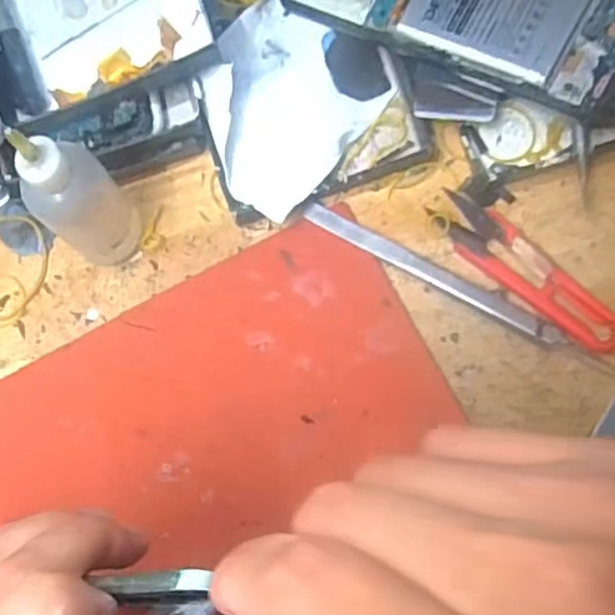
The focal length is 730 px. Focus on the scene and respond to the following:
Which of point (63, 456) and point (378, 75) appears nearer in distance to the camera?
point (63, 456)

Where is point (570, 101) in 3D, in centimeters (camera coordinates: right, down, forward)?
(11.0, -8.5, 33.7)

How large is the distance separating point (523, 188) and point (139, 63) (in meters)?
0.187

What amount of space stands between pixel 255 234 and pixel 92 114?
93 millimetres

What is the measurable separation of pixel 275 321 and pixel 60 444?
119 millimetres

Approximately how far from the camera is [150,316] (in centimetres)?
35.3

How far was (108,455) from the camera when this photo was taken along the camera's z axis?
0.336 meters

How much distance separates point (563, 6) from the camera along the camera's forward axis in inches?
13.46

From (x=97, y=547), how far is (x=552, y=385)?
0.222 metres

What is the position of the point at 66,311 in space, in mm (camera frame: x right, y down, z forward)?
(-122, 2, 360)

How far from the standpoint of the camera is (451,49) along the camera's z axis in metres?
0.347

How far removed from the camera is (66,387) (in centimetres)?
34.7

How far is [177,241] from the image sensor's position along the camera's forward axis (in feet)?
1.197

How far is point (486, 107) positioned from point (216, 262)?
0.141 m

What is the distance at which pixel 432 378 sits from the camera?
1.116 ft

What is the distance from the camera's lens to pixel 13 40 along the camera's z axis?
34.0cm

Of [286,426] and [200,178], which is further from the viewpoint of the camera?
[200,178]

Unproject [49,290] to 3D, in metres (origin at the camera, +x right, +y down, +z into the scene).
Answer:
(-0.132, -0.008, 0.362)

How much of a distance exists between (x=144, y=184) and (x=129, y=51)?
0.061 metres

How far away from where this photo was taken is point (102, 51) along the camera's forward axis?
0.344 metres
